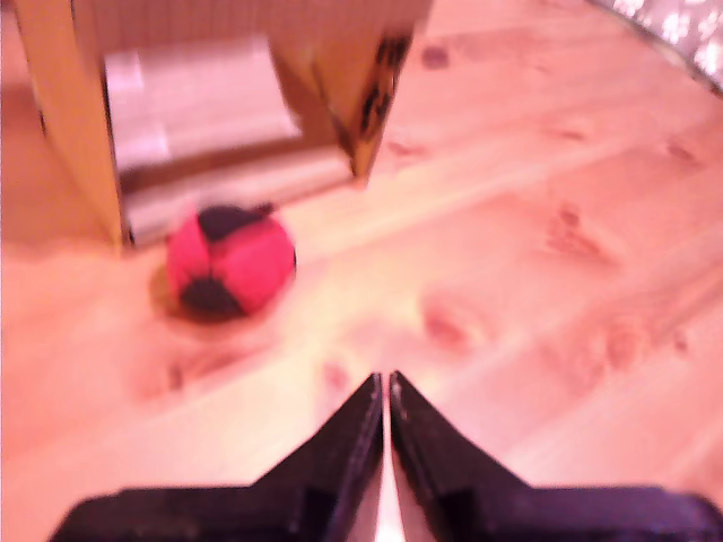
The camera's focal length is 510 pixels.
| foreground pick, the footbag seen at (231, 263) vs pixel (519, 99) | the footbag seen at (231, 263) |
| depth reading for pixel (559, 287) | 31.1 cm |
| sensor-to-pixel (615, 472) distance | 24.3 cm |
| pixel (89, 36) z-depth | 16.1 cm |
